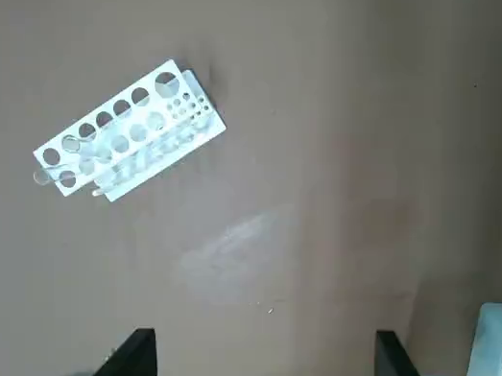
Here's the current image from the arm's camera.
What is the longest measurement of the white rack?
24.0 cm

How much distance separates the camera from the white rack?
47.4 cm

